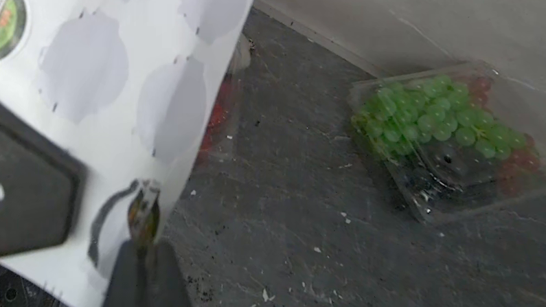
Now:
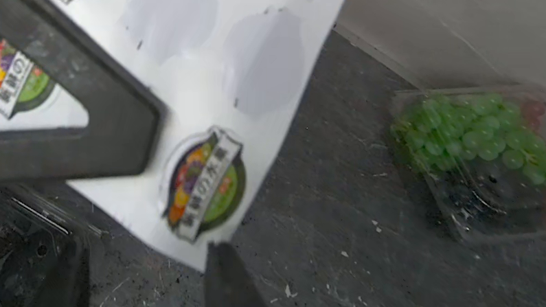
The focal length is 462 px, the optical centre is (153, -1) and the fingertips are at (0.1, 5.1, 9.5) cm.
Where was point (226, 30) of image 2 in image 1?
[139, 83]
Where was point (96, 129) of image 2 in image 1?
[12, 204]
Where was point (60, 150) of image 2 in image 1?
out of view
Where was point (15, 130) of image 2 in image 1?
out of view
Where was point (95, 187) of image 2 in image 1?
[21, 261]
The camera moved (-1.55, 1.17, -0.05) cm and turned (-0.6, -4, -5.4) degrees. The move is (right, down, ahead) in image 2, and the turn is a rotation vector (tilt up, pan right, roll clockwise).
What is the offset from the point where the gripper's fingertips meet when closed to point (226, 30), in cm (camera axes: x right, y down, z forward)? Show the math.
Same point in image 1: (139, 83)
Lens distortion: small
With the camera's turn undone = (139, 83) rotated by (0.6, 4, 5.4) degrees = (164, 78)
Parallax in x = 164 − 226 = -62 px
Pixels from centre = 164 − 153 = 11 px
Depth = (focal length × move right − pixels from centre × move ahead) / parallax = (462 × (-1.55) − 11 × (-0.05)) / (-62) = (-716.1 − (-0.55)) / (-62) = -715.55 / (-62) = 11.5 cm
Right of the camera = (x − centre x) × depth / focal length = (226 − 153) × 11.5 / 462 = 1.8 cm
Down from the camera = (y − centre y) × depth / focal length = (30 − (-1)) × 11.5 / 462 = 0.8 cm
Offset = (right, down, depth) − fingertips = (1.8, 0.8, 11.5) − (0.1, 5.1, 9.5) = (1.7, -4.3, 2.0) cm
Would the fingertips close on that exact spot? no
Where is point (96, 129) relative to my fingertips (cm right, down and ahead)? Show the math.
Same point in image 1: (12, 204)
Lens distortion: small
With the camera's turn undone = (12, 204) rotated by (0.6, 4, 5.4) degrees = (29, 182)
Parallax in x = 29 − 96 = -67 px
Pixels from centre = 29 − 153 = -124 px
Depth = (focal length × move right − pixels from centre × move ahead) / parallax = (462 × (-1.55) − (-124) × (-0.05)) / (-67) = (-716.1 − 6.2) / (-67) = -722.3 / (-67) = 10.8 cm
Right of the camera ≈ -1.3 cm
Down from the camera ≈ 2.8 cm
Offset = (right, down, depth) − fingertips = (-1.3, 2.8, 10.8) − (0.1, 5.1, 9.5) = (-1.4, -2.3, 1.3) cm
Would the fingertips close on that exact spot? no
